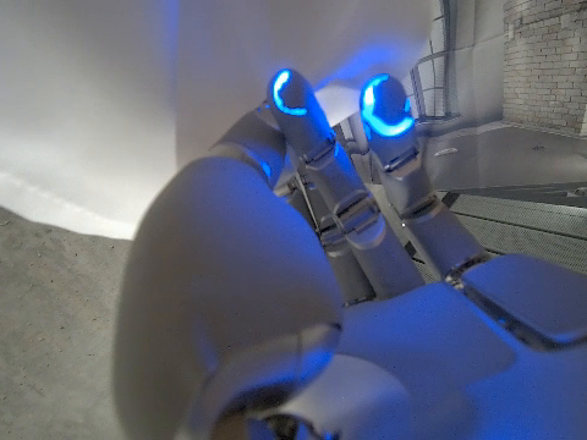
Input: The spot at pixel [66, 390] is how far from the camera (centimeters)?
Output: About 75.0 cm.
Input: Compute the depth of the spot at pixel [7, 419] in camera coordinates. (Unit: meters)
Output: About 0.697 m.
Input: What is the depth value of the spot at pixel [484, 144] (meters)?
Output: About 0.622 m.
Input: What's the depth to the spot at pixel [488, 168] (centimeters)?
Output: About 64.7 cm.
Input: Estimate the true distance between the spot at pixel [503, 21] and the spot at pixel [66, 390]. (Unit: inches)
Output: About 50.5 in.
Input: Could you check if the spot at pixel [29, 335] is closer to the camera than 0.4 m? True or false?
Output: False.
